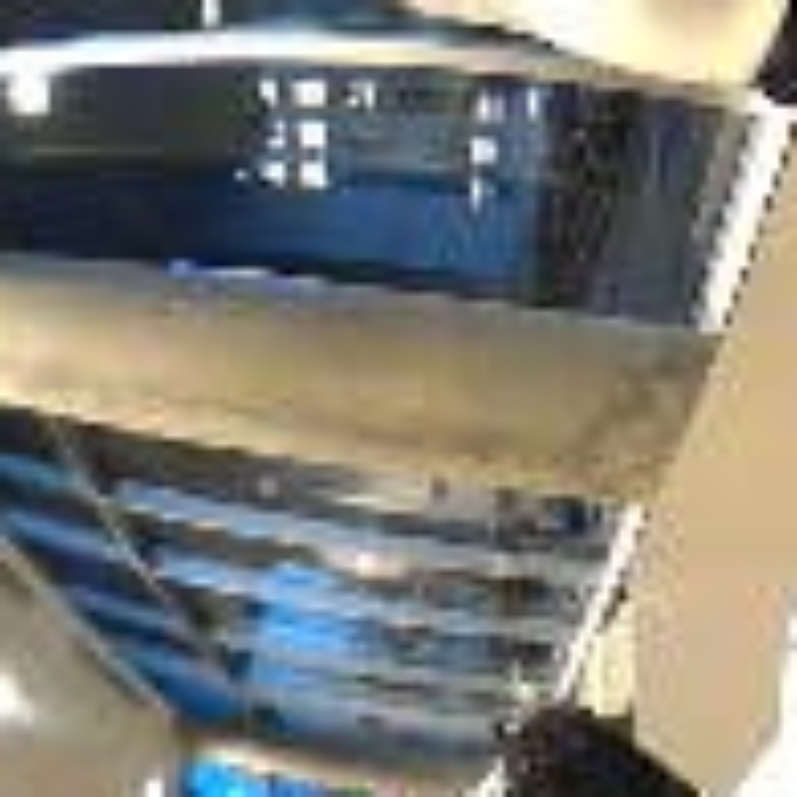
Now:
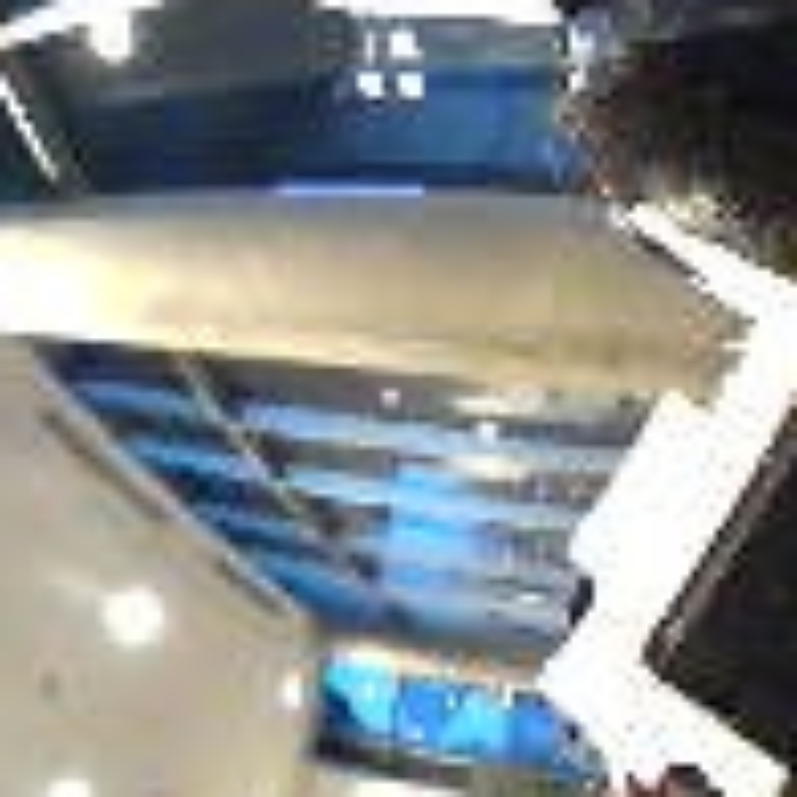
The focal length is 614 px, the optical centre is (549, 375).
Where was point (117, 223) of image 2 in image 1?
[16, 277]
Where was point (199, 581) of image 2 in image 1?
[62, 668]
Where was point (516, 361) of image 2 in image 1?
[393, 451]
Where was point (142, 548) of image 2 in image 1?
[5, 628]
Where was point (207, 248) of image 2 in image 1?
[100, 312]
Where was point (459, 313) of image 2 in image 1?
[339, 399]
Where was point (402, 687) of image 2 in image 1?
[272, 791]
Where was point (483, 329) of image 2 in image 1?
[362, 417]
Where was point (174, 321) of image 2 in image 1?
[57, 385]
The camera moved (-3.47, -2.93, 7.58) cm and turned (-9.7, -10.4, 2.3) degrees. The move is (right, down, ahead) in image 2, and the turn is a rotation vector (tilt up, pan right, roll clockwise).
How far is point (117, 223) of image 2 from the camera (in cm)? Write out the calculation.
Match in image 1: (16, 277)
Lens distortion: too large to triangulate
Depth: about 189.8 cm
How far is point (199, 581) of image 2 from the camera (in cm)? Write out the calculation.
Match in image 1: (62, 668)
Lens distortion: too large to triangulate
Depth: about 489.1 cm
